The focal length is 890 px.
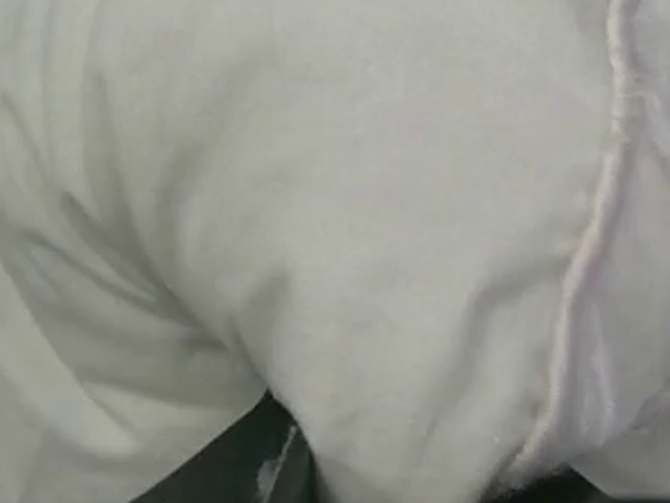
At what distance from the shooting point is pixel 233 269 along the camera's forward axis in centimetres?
10.2

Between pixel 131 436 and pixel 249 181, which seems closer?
pixel 249 181

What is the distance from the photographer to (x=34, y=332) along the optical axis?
15.1 cm

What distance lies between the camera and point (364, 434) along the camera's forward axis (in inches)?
3.39

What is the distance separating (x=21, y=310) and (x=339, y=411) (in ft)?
0.269

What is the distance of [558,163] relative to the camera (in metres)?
0.090

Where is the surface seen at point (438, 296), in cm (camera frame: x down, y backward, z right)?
(0.4, -8.7, 1.0)

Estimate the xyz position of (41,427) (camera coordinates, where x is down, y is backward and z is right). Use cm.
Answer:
(2.9, -15.2, -4.9)

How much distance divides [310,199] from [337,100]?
11 millimetres

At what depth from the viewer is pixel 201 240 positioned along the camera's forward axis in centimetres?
10.7

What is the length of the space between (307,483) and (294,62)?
46 mm

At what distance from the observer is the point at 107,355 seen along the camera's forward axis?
14.0 cm

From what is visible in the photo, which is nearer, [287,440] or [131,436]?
[287,440]

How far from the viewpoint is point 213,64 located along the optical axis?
4.16 inches

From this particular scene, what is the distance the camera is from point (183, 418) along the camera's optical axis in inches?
5.39

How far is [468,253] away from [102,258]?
0.062 meters

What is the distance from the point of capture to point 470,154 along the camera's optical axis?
9.1cm

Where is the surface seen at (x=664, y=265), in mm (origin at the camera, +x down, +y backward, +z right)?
(1, -91, 35)

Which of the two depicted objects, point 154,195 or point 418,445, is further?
point 154,195

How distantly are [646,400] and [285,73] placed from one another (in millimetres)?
54

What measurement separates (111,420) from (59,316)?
0.061ft
